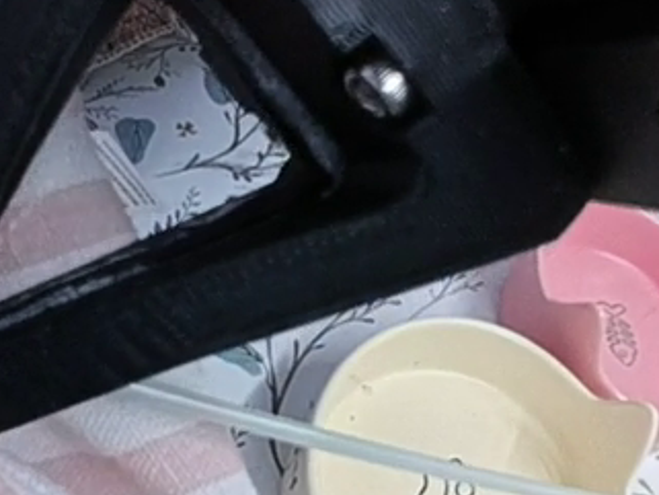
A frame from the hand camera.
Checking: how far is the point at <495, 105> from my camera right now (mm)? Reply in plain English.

Relative to the camera, the point at <495, 105> sits at a depth of 63 mm.

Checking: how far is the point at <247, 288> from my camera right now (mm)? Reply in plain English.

Relative to the camera, the point at <247, 288> sits at a depth of 68 mm.

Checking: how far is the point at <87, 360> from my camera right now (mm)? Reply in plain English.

Relative to the camera, the point at <87, 360> sits at a depth of 68 mm.

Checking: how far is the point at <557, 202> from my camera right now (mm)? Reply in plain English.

Relative to the camera, the point at <557, 202> sits at a depth of 68 mm.

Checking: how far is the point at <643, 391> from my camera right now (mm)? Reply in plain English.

Relative to the camera, the point at <643, 391> sits at a depth of 306 mm.

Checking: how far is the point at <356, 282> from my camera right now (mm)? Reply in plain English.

Relative to the camera, the point at <356, 282> sits at a depth of 69 mm.

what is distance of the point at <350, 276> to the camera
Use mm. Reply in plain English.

In camera coordinates, the point at <350, 276> has a depth of 68 mm.

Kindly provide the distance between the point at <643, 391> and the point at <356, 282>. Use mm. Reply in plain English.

The estimated distance from the point at <356, 282> to the point at <643, 391> is 286 mm.

